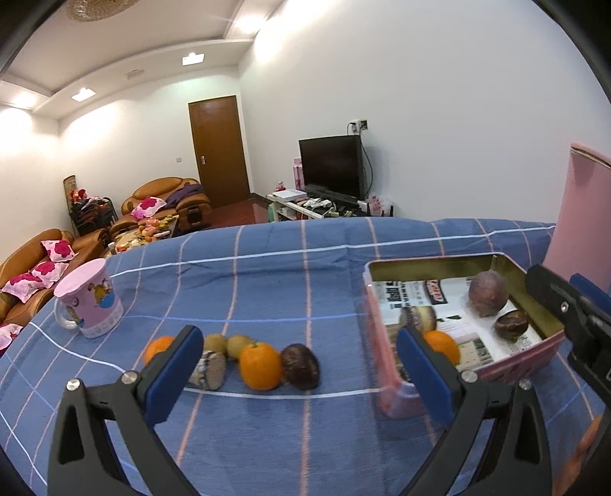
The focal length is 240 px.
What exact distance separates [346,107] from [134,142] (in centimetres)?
362.2

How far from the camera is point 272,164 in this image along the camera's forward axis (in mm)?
3117

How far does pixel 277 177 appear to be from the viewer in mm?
3077

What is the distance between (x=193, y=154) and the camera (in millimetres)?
3533

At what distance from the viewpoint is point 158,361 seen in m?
0.071

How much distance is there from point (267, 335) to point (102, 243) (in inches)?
134.44

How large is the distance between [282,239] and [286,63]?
268.2 cm

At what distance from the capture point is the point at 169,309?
0.881 ft

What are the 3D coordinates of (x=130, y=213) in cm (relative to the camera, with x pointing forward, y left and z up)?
(288.9, 259.9, 74.1)

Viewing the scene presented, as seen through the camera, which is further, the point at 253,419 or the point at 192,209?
the point at 192,209

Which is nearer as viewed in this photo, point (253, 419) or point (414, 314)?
point (253, 419)

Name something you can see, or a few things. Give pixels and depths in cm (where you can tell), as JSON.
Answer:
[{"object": "pink kettle", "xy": [582, 214]}, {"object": "round purple fruit", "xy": [489, 294], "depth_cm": 17.5}, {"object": "blue checked cloth", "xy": [286, 267], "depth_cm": 28.4}, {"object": "pale cut fruit", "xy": [420, 319], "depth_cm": 17.5}, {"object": "dark fruit", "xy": [301, 366], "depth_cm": 15.8}, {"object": "pink mug", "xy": [90, 303]}]

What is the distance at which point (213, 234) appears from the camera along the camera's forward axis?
324mm

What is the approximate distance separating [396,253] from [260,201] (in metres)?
4.092

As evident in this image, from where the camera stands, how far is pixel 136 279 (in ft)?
1.037

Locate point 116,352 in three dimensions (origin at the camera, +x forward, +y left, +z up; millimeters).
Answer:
(200, 218, -110)

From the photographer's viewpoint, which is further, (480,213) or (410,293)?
(480,213)

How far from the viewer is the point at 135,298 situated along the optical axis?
0.298 meters
